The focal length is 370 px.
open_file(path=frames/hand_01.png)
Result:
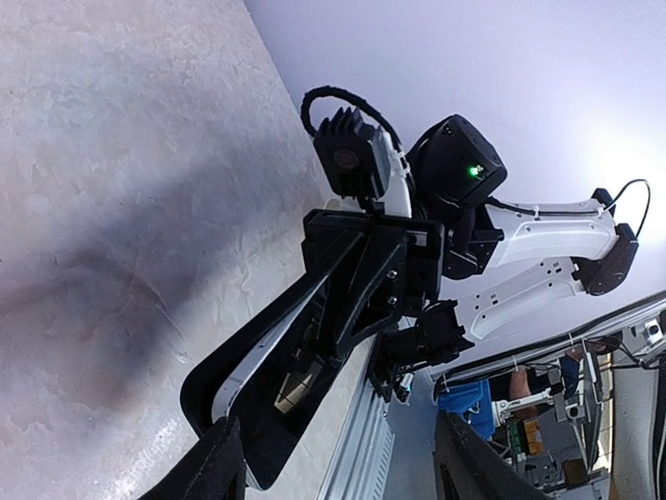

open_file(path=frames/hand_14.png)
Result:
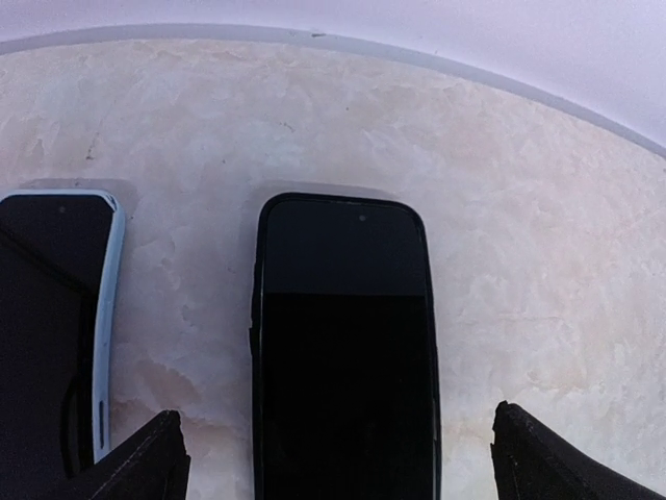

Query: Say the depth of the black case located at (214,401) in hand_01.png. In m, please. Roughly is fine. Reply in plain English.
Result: I'd estimate 0.12m.
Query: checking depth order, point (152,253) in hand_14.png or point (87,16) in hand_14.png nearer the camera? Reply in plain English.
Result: The closer one is point (152,253) in hand_14.png.
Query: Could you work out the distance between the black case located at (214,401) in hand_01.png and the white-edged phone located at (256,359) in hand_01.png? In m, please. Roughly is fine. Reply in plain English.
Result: Straight line: 0.02m.
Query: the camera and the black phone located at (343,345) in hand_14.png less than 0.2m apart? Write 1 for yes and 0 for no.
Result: 1
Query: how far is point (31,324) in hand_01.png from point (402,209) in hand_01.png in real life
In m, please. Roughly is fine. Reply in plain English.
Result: I get 0.24m.
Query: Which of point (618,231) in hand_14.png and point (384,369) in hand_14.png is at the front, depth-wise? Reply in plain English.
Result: Point (384,369) in hand_14.png is closer to the camera.
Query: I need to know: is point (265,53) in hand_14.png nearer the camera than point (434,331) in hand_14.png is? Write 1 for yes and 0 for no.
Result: 0
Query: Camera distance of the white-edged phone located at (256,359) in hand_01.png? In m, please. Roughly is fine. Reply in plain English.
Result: About 0.13m.
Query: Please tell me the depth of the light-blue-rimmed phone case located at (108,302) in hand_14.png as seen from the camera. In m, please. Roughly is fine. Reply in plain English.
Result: Estimated at 0.13m.
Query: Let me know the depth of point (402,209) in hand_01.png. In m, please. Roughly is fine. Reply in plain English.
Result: It's about 0.24m away.
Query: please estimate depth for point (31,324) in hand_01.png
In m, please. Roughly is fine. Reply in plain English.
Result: Maybe 0.15m.
